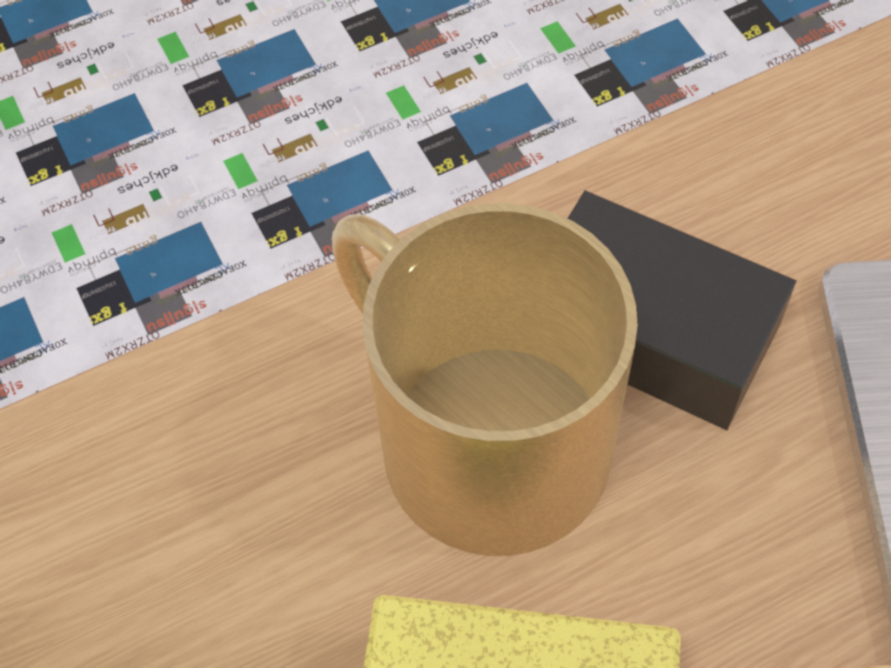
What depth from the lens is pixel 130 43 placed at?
4.610ft

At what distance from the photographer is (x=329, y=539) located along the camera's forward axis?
18.69 inches

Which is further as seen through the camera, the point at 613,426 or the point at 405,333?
the point at 405,333

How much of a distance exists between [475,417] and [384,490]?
4.2 cm

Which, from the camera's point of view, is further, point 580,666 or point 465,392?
point 465,392

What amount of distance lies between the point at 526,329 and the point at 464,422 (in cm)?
4.0

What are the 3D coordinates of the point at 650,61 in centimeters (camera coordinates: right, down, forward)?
(20.5, -27.3, 137.5)

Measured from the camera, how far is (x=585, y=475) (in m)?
0.435

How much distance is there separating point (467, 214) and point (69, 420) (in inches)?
6.93

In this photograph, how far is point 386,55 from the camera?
1.388 m

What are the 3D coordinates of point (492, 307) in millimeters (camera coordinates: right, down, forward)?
(16, -9, 478)

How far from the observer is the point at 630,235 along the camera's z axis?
49.3 cm

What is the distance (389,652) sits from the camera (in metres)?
0.414

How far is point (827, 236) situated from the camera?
53.0cm

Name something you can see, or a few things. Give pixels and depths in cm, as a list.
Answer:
- mug (492,362): 50.2 cm

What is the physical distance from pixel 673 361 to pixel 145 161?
3.130 ft

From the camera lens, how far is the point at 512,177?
4.299 feet

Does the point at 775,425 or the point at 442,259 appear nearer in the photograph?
the point at 442,259
